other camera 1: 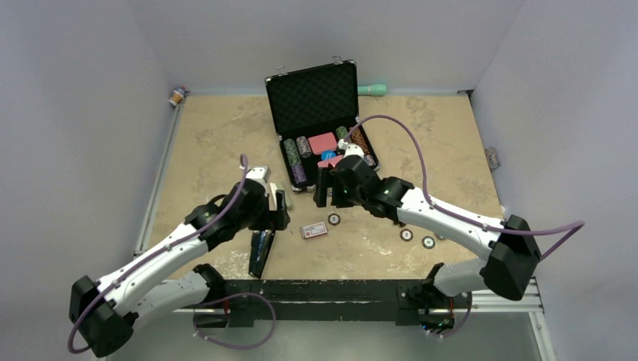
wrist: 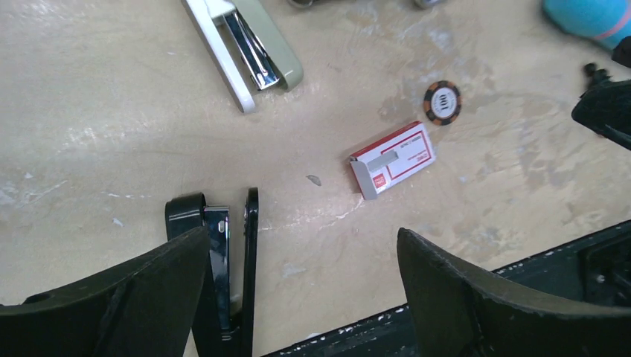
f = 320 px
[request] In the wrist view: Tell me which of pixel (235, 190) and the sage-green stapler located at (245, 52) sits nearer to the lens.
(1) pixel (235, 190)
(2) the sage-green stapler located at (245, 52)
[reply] (2) the sage-green stapler located at (245, 52)
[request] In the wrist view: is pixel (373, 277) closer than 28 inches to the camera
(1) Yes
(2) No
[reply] (1) Yes
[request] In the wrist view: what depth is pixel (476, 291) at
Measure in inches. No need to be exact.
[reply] 3 inches
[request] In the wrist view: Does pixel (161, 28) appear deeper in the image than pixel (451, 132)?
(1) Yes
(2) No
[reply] (2) No
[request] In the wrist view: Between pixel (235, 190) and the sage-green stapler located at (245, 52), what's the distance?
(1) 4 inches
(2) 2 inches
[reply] (1) 4 inches
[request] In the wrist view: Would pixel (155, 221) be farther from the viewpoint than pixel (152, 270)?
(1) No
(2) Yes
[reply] (2) Yes
